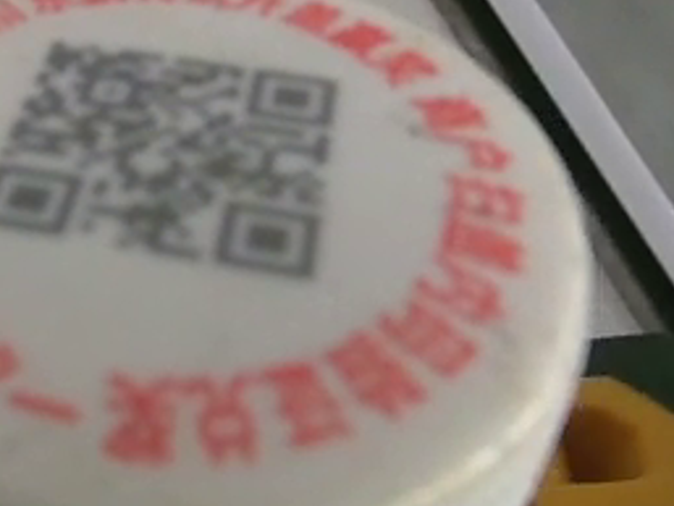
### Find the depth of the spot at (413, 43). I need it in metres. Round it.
0.07 metres

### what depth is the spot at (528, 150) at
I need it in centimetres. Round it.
7 centimetres

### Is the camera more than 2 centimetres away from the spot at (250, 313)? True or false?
true

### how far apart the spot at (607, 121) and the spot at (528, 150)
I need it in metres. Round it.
0.75 metres

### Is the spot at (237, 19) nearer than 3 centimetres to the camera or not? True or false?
false

